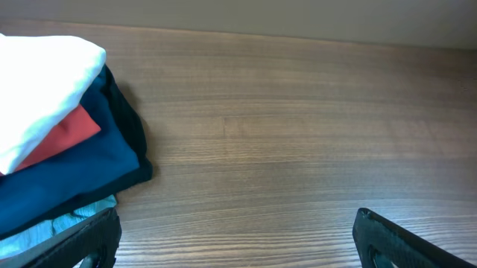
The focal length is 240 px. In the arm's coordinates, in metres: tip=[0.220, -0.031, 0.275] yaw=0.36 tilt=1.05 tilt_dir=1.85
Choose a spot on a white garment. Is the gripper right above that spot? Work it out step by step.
White garment: pixel (50, 64)
Where the gripper would land: below the image
Offset right in the image ~ -0.198 m
Offset up in the image ~ 0.188 m
Image right, in the arm's axes = (cos(yaw), sin(yaw)) = (cos(0.36), sin(0.36)) = (0.936, 0.352)
Image up, in the arm's axes = (-sin(yaw), cos(yaw)) = (-0.352, 0.936)
Move = offset right * image right + offset up * image up = -0.198 * (0.936, 0.352) + 0.188 * (-0.352, 0.936) = (-0.252, 0.106) m
Target = tip + move = (0.220, -0.031) + (-0.252, 0.106) = (-0.032, 0.075) m
Length of the move = sqrt((-0.252)**2 + 0.106**2) = 0.273 m
Lined up (within 0.02 m)? 0.273 >= 0.02, so no
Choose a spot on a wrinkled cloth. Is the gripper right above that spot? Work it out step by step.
Wrinkled cloth: pixel (128, 123)
Where the gripper would land: below the image
Offset right in the image ~ -0.144 m
Offset up in the image ~ 0.204 m
Image right, in the arm's axes = (cos(yaw), sin(yaw)) = (cos(0.36), sin(0.36)) = (0.936, 0.352)
Image up, in the arm's axes = (-sin(yaw), cos(yaw)) = (-0.352, 0.936)
Move = offset right * image right + offset up * image up = -0.144 * (0.936, 0.352) + 0.204 * (-0.352, 0.936) = (-0.207, 0.140) m
Target = tip + move = (0.220, -0.031) + (-0.207, 0.140) = (0.013, 0.109) m
Length of the move = sqrt((-0.207)**2 + 0.140**2) = 0.250 m
Lined up (within 0.02 m)? 0.250 >= 0.02, so no
